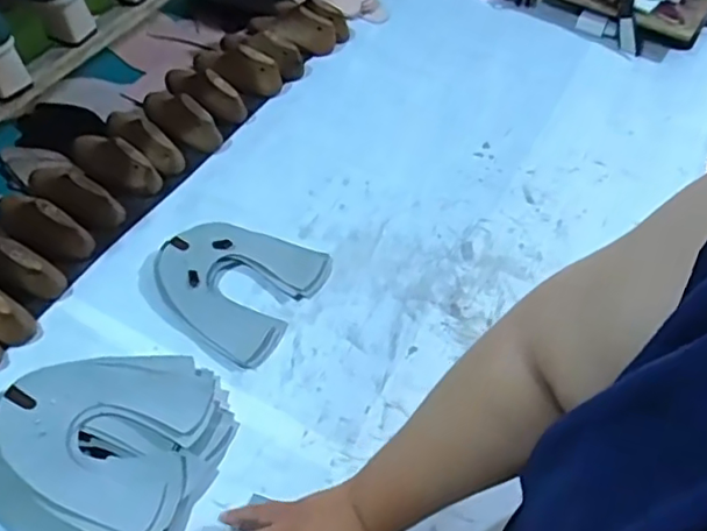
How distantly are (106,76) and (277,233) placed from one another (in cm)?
58.8

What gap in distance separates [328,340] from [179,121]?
372 millimetres

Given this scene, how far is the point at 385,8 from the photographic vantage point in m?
1.10

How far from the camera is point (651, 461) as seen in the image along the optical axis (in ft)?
0.84

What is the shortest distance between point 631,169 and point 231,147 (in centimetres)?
54.0

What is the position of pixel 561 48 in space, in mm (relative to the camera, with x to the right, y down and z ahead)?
(333, -348, 1072)

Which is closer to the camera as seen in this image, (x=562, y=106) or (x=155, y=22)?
(x=562, y=106)

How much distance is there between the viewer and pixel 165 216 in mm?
825

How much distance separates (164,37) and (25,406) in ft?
2.78

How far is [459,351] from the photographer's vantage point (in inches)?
28.90

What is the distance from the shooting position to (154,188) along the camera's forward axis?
85.1cm

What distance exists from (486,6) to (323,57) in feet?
1.03

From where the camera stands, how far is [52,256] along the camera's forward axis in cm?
78.4

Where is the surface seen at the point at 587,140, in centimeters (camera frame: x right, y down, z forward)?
(32.8, -17.5, 93.3)

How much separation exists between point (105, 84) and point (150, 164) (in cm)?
43.9

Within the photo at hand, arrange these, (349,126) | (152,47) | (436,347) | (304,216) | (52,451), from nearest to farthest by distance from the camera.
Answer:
(52,451) < (436,347) < (304,216) < (349,126) < (152,47)

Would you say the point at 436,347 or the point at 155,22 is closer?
the point at 436,347

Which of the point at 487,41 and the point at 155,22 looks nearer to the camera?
the point at 487,41

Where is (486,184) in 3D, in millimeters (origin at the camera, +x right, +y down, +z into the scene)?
(175, -106, 882)

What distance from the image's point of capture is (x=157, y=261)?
0.78 metres

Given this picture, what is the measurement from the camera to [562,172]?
890mm

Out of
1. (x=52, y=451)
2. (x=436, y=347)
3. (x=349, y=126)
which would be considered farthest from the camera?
(x=349, y=126)

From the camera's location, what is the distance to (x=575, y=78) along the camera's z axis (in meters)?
1.02
